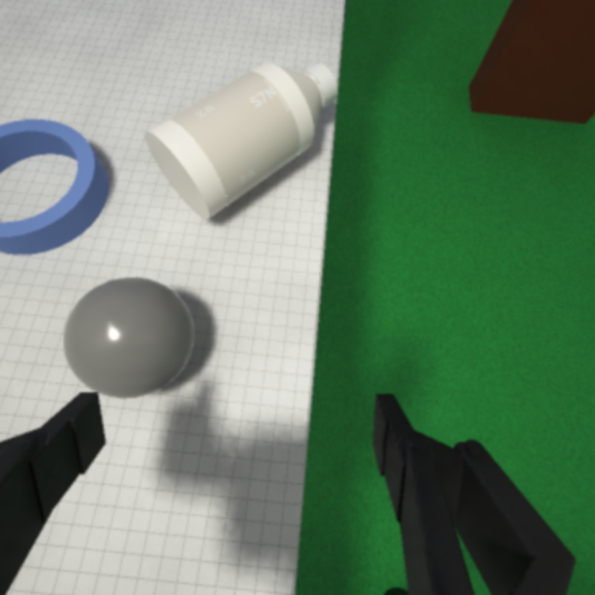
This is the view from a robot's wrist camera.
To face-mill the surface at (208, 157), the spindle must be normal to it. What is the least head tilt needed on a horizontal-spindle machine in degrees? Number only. 52
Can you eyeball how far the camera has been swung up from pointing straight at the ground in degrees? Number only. 21
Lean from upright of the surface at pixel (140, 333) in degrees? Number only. 60
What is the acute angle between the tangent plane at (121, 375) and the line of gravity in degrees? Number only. 37
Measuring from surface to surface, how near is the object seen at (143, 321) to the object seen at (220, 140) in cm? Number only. 5.8
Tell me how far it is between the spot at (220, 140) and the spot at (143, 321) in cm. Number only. 11.8
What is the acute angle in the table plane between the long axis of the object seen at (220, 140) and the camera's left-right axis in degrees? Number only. 43
